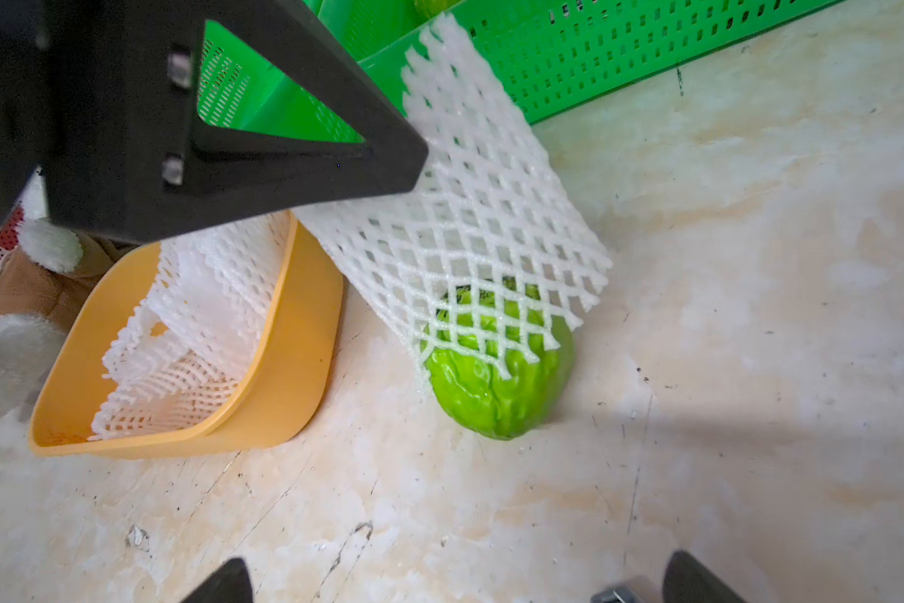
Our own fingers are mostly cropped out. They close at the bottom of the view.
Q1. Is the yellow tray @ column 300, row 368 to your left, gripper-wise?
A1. yes

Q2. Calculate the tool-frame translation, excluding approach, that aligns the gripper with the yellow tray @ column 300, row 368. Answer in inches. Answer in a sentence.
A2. It's 3.6 inches left and 1.3 inches down in the gripper's frame.

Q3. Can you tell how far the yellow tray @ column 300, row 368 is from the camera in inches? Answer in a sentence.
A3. It's 9.8 inches away.

